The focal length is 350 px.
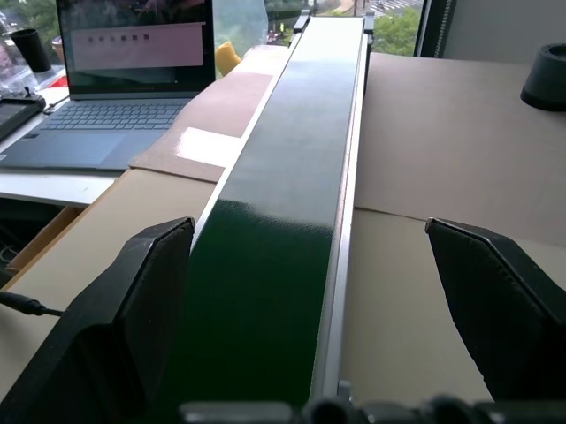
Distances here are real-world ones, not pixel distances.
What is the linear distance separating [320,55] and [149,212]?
22.7 cm

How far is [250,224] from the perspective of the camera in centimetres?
18.8

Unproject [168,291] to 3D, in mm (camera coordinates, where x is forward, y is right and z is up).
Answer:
(80, -26, -18)

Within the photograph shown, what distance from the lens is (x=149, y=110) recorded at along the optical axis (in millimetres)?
546

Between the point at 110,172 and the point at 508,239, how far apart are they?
0.439 meters

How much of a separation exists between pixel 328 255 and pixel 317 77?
199mm

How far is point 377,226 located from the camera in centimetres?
24.4

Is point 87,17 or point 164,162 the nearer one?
point 164,162

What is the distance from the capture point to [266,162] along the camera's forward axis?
22.6cm

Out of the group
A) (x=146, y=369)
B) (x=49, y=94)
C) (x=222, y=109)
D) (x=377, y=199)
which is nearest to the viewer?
(x=146, y=369)

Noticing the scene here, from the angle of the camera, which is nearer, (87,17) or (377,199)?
(377,199)

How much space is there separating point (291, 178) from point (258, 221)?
38mm

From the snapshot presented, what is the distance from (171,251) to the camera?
3.25 inches

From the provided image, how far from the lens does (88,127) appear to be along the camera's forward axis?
519mm

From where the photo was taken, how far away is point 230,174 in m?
0.222

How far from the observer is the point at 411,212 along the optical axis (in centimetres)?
25.2

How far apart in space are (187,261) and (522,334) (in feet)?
0.260

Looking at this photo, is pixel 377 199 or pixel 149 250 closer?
pixel 149 250

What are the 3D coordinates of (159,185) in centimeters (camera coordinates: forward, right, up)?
(30.8, -10.9, 2.5)

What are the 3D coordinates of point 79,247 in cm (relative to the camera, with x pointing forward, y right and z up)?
(26.0, -15.3, -2.6)

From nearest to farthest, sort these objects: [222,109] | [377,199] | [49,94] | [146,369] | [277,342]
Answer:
[146,369], [277,342], [377,199], [222,109], [49,94]

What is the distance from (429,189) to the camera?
0.274 metres

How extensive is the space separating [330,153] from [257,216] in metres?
0.069
